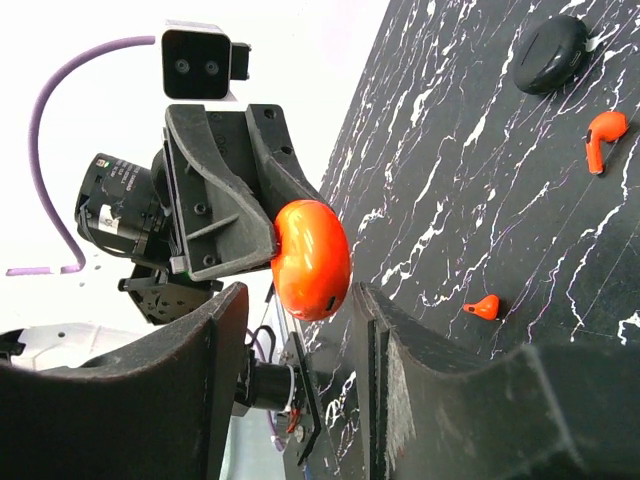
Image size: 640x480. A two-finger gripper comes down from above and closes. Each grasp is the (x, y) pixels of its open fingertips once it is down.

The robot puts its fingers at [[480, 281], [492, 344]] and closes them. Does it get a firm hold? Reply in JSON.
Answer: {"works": true}

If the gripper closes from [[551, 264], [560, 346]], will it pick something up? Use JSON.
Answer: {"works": false, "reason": "misses"}

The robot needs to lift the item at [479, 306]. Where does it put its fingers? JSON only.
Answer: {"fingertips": [[482, 287], [487, 338]]}

